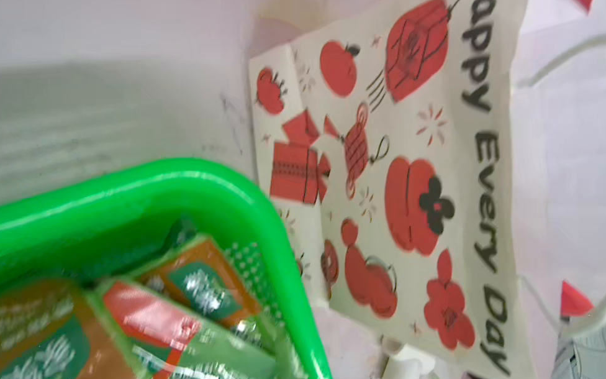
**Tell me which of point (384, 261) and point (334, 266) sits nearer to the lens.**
point (384, 261)

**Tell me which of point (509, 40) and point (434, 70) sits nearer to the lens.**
point (509, 40)

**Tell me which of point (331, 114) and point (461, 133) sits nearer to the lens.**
point (461, 133)

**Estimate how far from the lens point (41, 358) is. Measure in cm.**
21.5 cm

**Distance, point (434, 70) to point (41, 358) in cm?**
22.7 cm

